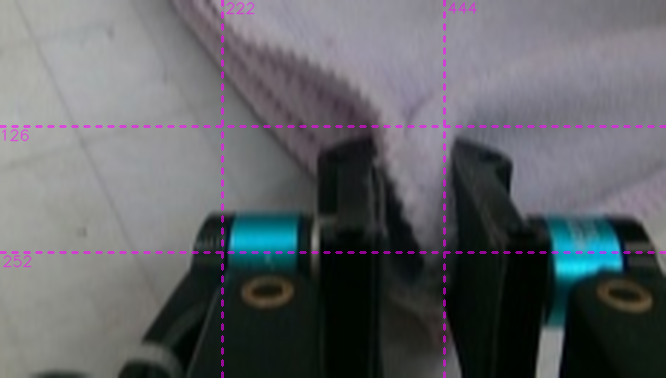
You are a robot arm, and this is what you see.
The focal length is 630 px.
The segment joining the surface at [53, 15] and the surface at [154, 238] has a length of 5.0cm.
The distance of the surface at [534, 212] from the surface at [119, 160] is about 7.3cm.
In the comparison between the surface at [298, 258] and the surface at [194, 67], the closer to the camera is the surface at [298, 258].
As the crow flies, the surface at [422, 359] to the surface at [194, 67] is 6.6cm.
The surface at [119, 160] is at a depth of 10.9cm.
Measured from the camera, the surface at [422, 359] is 10.1cm away.
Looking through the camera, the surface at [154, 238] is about 10.4cm away.
